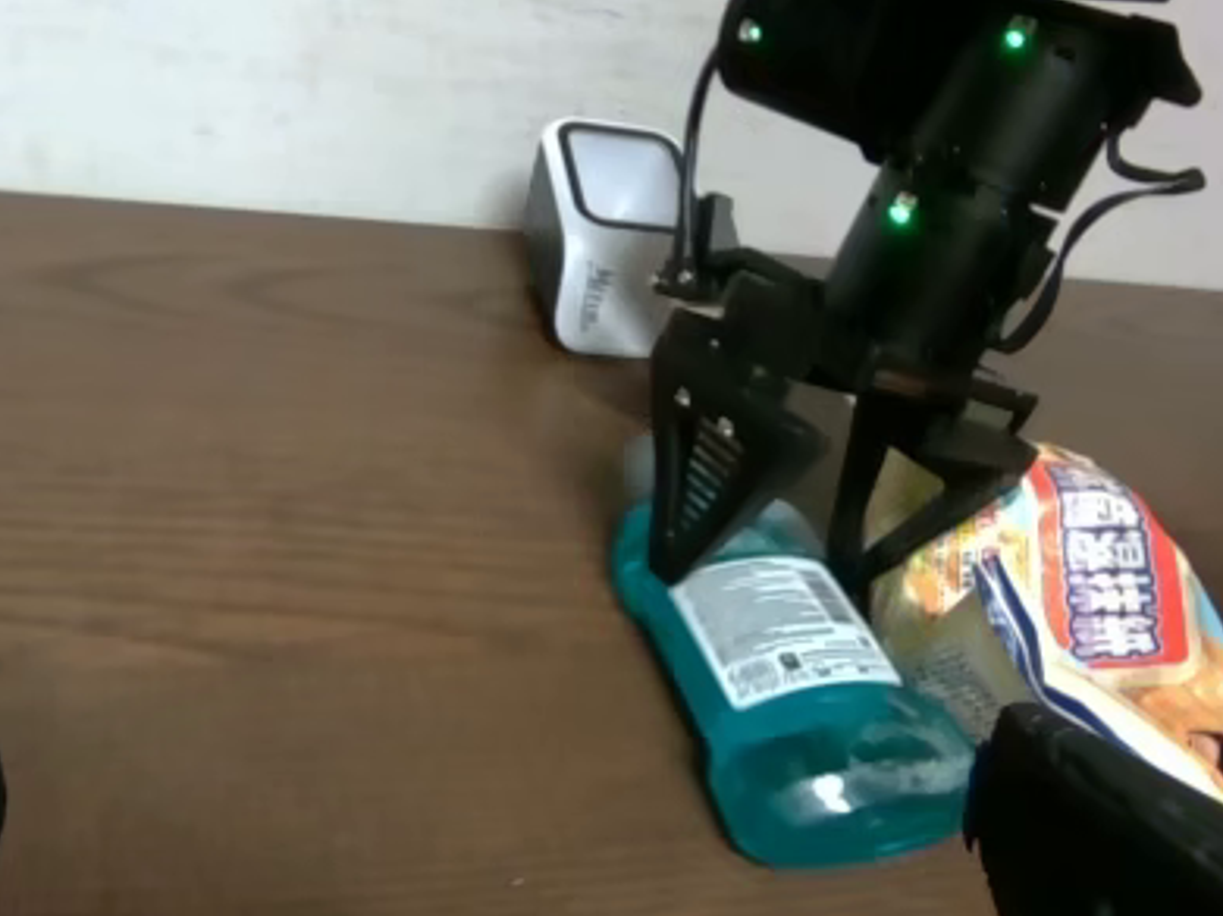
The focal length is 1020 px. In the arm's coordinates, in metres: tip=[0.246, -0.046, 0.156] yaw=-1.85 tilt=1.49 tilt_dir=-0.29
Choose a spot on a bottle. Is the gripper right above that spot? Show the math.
Bottle: pixel (838, 757)
Spot straight below the gripper: below the picture
Gap right in the picture ≈ 0.128 m
Gap up in the picture ≈ 0.127 m
Picture right, in the arm's axes = (cos(yaw), sin(yaw)) = (cos(-1.85), sin(-1.85)) = (-0.276, -0.961)
Picture up, in the arm's axes = (-sin(yaw), cos(yaw)) = (0.961, -0.276)
Move = gap right × picture right + gap up × picture up = 0.128 × (-0.276, -0.961) + 0.127 × (0.961, -0.276) = (0.087, -0.158) m
Target = tip + move = (0.246, -0.046) + (0.087, -0.158) = (0.333, -0.204) m
Length of the move = √(0.087² + (-0.158)²) = 0.180 m
Lined up (within 0.02 m)? 0.180 ≥ 0.02, so no
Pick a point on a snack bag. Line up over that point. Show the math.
Snack bag: pixel (1048, 607)
Spot straight below the gripper: below the picture
Gap right in the picture ≈ 0.215 m
Gap up in the picture ≈ 0.190 m
Picture right, in the arm's axes = (cos(yaw), sin(yaw)) = (cos(-1.85), sin(-1.85)) = (-0.276, -0.961)
Picture up, in the arm's axes = (-sin(yaw), cos(yaw)) = (0.961, -0.276)
Move = gap right × picture right + gap up × picture up = 0.215 × (-0.276, -0.961) + 0.190 × (0.961, -0.276) = (0.123, -0.259) m
Target = tip + move = (0.246, -0.046) + (0.123, -0.259) = (0.369, -0.305) m
Length of the move = √(0.123² + (-0.259)²) = 0.287 m
Already lined up (within 0.02 m)? 0.287 ≥ 0.02, so no
